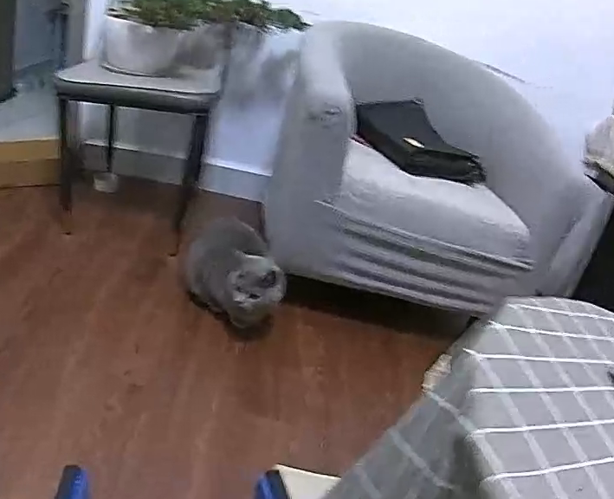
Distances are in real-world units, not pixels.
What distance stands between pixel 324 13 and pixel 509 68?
2.016ft

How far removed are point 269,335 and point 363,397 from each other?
0.818ft

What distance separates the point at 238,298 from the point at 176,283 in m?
0.24

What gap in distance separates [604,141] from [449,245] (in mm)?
922

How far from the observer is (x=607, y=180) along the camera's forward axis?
1.58 m

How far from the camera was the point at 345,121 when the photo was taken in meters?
1.03

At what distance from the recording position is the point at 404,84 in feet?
5.00

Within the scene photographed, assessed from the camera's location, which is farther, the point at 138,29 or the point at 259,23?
the point at 259,23

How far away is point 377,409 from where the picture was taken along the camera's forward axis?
3.456ft

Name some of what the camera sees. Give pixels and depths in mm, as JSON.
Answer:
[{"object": "grey cat", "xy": [234, 281], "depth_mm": 1076}, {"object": "plant", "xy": [150, 69], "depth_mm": 1277}, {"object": "grey armchair", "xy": [410, 191], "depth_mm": 1156}]

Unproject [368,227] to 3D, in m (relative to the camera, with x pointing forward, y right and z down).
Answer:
(1.148, 0.134, -0.050)

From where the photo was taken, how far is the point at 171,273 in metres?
1.28

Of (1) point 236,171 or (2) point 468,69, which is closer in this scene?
(2) point 468,69

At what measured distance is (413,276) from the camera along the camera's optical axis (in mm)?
1206

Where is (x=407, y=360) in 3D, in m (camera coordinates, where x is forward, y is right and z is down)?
(1.223, 0.242, 0.250)

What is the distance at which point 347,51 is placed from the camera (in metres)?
1.40

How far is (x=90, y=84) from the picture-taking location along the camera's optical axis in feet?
3.81

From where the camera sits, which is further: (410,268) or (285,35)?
(285,35)
